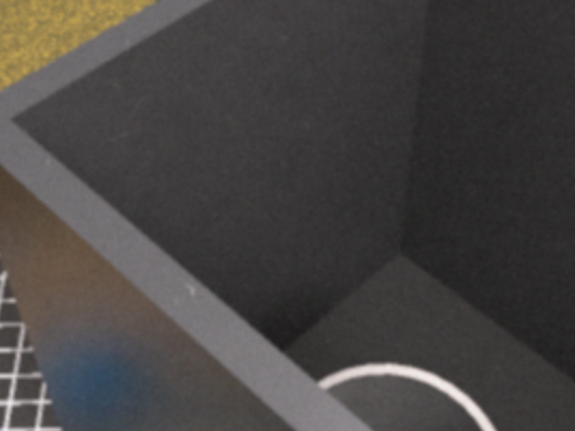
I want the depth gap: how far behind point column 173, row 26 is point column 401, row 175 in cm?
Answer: 17.0
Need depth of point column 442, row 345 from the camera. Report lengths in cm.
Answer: 48.5
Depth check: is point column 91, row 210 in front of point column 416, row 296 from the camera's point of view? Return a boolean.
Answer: True
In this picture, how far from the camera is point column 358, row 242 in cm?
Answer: 47.8
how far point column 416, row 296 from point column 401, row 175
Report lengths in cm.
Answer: 6.6
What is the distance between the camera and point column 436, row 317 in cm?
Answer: 49.5
